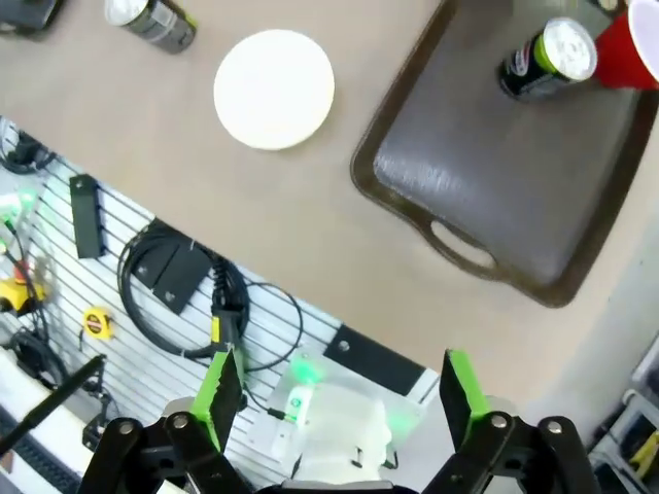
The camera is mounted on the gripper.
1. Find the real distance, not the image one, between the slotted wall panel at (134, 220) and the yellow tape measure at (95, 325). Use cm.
~21.6 cm.
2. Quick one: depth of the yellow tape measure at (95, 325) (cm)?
~58.0 cm.
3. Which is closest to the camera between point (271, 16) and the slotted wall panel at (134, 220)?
Point (271, 16).
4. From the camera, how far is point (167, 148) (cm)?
~38.3 cm.
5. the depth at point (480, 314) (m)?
~0.389 m.
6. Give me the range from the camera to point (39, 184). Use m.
~0.552 m.
